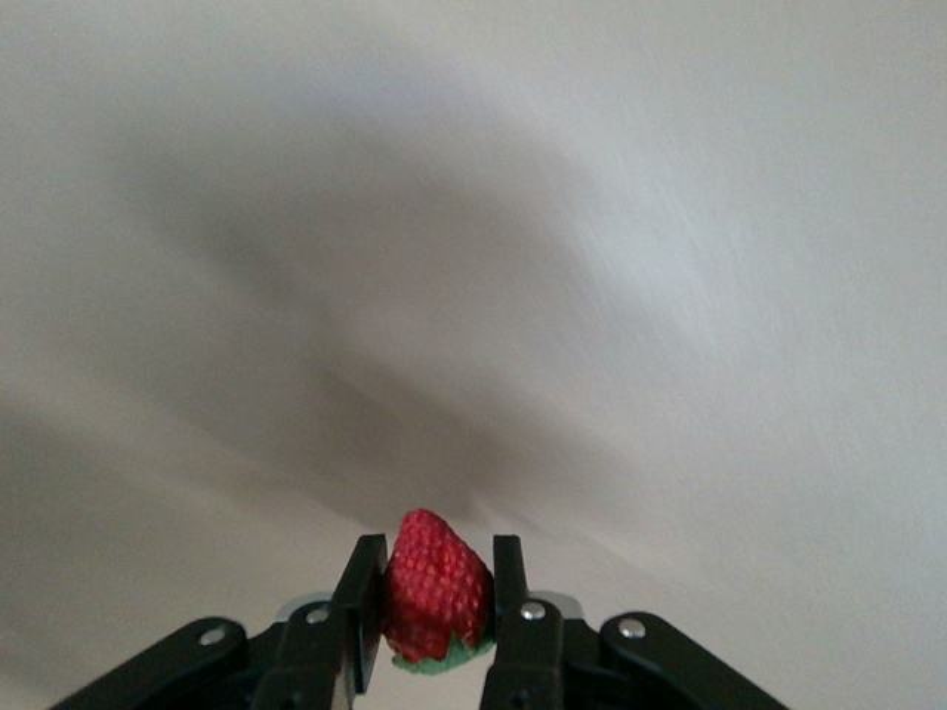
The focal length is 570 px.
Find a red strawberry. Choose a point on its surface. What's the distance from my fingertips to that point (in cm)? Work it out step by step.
Where the fingertips would meet: pixel (439, 565), depth ≈ 16.4 cm
Red strawberry: pixel (438, 585), depth ≈ 13.2 cm
Forward = object depth − fingertip depth = 13.2 − 16.4 = -3.2 cm
Right of the fingertips ≈ 0.2 cm
Down from the fingertips ≈ -0.7 cm
Straight-line distance = √(forward² + right² + down²) = √((-3.2)² + 0.2² + (-0.7)²) = 3.3 cm
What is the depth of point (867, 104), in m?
0.152
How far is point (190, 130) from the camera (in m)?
0.161
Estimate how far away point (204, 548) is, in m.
0.196
